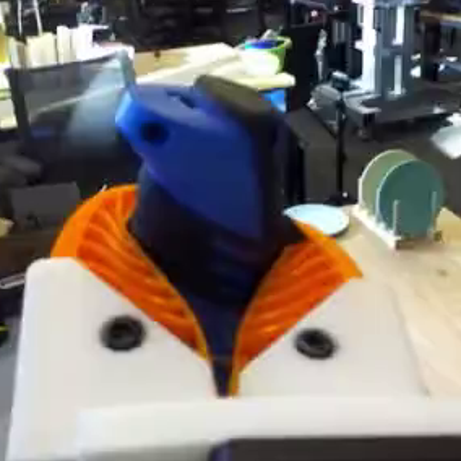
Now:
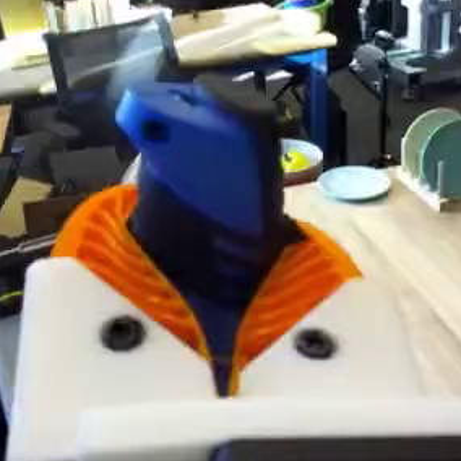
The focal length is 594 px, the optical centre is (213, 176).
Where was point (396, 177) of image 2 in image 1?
[354, 215]
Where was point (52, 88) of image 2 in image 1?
[13, 123]
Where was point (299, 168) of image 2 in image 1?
hidden
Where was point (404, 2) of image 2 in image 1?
[359, 45]
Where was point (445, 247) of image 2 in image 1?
[400, 284]
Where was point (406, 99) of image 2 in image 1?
[361, 139]
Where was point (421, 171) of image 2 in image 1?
[377, 209]
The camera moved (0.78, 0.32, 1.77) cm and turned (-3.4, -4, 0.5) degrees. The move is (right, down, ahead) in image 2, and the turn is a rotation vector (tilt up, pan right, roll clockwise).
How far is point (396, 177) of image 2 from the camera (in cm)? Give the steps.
Match in image 1: (354, 215)
Lens distortion: small
Without the rotation = (354, 215) rotated by (3.4, 4, -0.5) degrees = (398, 179)
Parallax in x = 398 - 396 = 2 px, too small to triangulate
Depth ≈ 96.1 cm
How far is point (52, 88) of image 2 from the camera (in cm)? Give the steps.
Match in image 1: (13, 123)
Lens distortion: small
Without the rotation = (13, 123) rotated by (3.4, 4, -0.5) degrees = (56, 90)
Parallax in x = 56 - 52 = 4 px, too small to triangulate
Depth ≈ 215.5 cm
